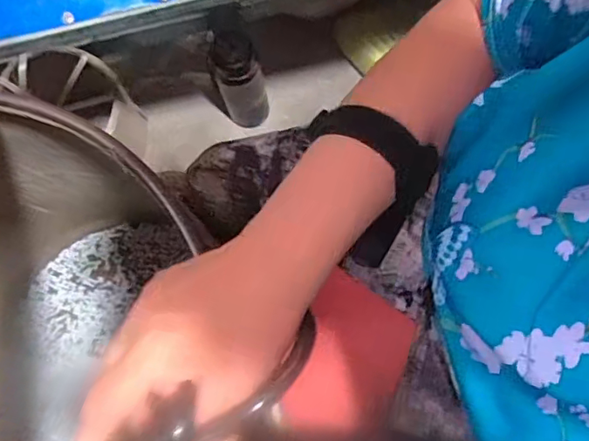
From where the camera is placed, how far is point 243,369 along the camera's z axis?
23.5 centimetres

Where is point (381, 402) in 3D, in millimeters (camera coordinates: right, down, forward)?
(81, 169, 492)

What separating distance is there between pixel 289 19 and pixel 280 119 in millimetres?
188

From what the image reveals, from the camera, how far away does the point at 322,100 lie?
1.10 m

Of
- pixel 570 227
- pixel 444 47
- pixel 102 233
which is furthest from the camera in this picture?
pixel 102 233

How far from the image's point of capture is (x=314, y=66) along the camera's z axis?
1081 millimetres

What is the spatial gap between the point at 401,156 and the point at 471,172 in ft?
0.12

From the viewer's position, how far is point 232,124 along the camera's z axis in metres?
1.06

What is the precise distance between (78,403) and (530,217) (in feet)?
2.90

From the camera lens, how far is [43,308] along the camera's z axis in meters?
0.99

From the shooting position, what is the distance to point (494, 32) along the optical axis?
0.921 feet

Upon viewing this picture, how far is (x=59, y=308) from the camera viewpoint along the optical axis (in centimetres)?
98.5

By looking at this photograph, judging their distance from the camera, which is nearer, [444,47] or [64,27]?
[444,47]

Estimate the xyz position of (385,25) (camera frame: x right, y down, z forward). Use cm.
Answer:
(17.3, -37.2, 101.1)

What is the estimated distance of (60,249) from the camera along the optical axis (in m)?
1.04

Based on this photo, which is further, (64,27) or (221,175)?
(221,175)

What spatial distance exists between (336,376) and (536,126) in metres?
0.35

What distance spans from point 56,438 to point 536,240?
2.898 ft

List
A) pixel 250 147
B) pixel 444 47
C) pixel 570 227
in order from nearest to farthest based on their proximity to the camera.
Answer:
pixel 570 227, pixel 444 47, pixel 250 147

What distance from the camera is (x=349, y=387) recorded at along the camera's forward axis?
1.660ft

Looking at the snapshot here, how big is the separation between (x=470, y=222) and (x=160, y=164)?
882 mm

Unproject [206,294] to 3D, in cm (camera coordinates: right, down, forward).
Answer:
(-4.1, 3.4, 24.6)

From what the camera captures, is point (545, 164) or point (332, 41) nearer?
point (545, 164)
